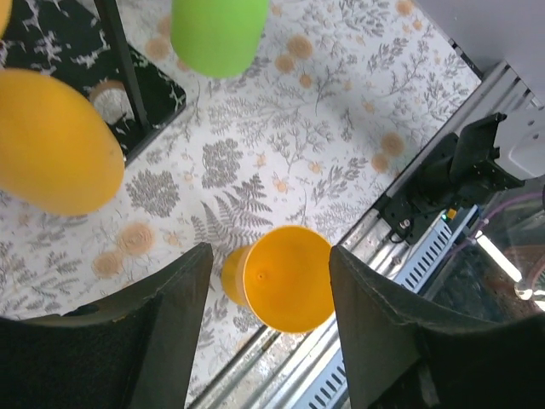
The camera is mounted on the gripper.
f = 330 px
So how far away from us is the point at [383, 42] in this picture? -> roughly 54.0 centimeters
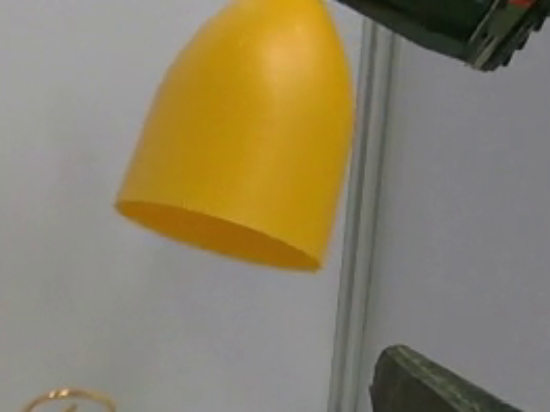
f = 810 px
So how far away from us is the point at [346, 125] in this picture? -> roughly 31.4 centimeters
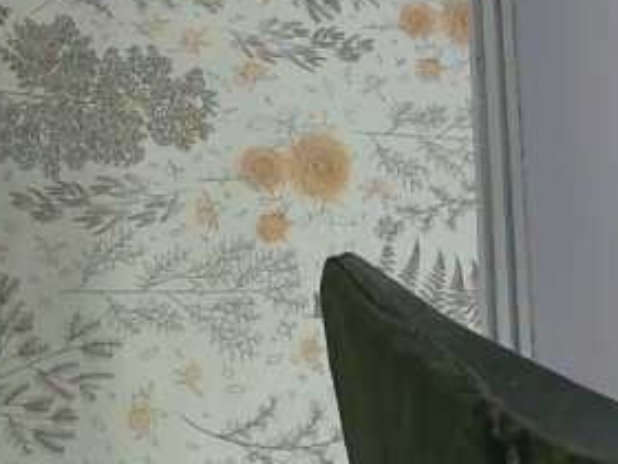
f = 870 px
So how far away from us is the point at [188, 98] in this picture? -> roughly 55.9 centimeters
